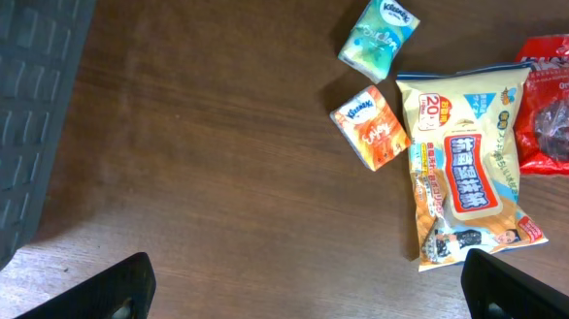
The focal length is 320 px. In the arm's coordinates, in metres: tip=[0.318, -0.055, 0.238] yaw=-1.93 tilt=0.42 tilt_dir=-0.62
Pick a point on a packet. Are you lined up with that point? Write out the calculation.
Packet: pixel (461, 107)
Spot straight below the gripper: (283, 176)
Error right in the image ≈ 0.182 m
Error up in the image ≈ 0.076 m
Image right, in the arm's axes = (cos(yaw), sin(yaw)) = (cos(-1.93), sin(-1.93)) = (-0.352, -0.936)
Image up, in the arm's axes = (-sin(yaw), cos(yaw)) = (0.936, -0.352)
Move = error right × image right + error up × image up = 0.182 × (-0.352, -0.936) + 0.076 × (0.936, -0.352) = (0.007, -0.197) m
Goal = tip + move = (0.318, -0.055) + (0.007, -0.197) = (0.325, -0.252) m
Length of the move = √(0.007² + (-0.197)²) = 0.197 m
Lined up (within 0.02 m)? 0.197 ≥ 0.02, so no
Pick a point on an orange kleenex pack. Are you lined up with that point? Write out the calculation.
Orange kleenex pack: pixel (366, 122)
Spot straight below the gripper: (283, 176)
Error right in the image ≈ 0.082 m
Error up in the image ≈ 0.058 m
Image right, in the arm's axes = (cos(yaw), sin(yaw)) = (cos(-1.93), sin(-1.93)) = (-0.352, -0.936)
Image up, in the arm's axes = (-sin(yaw), cos(yaw)) = (0.936, -0.352)
Move = error right × image right + error up × image up = 0.082 × (-0.352, -0.936) + 0.058 × (0.936, -0.352) = (0.025, -0.097) m
Goal = tip + move = (0.318, -0.055) + (0.025, -0.097) = (0.343, -0.152) m
Length of the move = √(0.025² + (-0.097)²) = 0.100 m
Lined up (within 0.02 m)? 0.100 ≥ 0.02, so no
